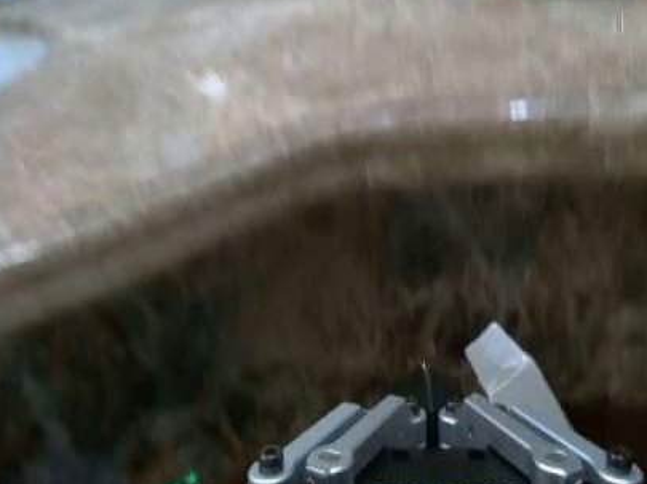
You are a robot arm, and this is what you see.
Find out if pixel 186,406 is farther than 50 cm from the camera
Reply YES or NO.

NO

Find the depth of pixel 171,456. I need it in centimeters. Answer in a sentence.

The distance from the camera to pixel 171,456 is 39.8 cm.

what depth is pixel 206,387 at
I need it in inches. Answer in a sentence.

The z-distance from the camera to pixel 206,387 is 14.8 in.

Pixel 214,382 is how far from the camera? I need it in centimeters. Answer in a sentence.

Measured from the camera, pixel 214,382 is 37.5 cm away.

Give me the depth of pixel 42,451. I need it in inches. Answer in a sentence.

Pixel 42,451 lies at roughly 14.3 in from the camera.

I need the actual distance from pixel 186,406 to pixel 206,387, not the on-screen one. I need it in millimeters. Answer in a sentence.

The real-world distance between pixel 186,406 and pixel 206,387 is approximately 19 mm.

